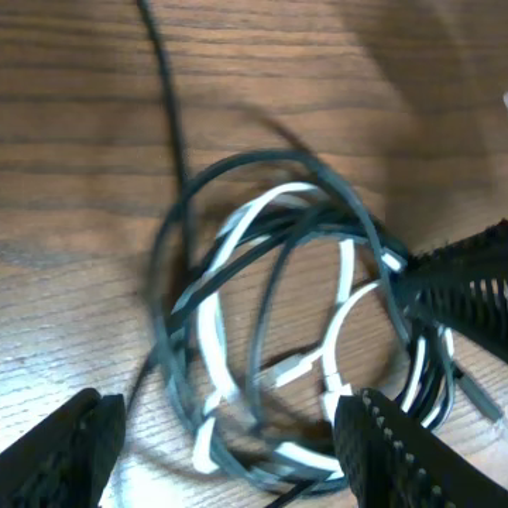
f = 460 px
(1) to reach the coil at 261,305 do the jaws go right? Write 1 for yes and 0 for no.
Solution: 1
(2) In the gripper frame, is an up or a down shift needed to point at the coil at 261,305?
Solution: down
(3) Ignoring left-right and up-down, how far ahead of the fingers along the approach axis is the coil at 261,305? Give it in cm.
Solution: 11.2 cm
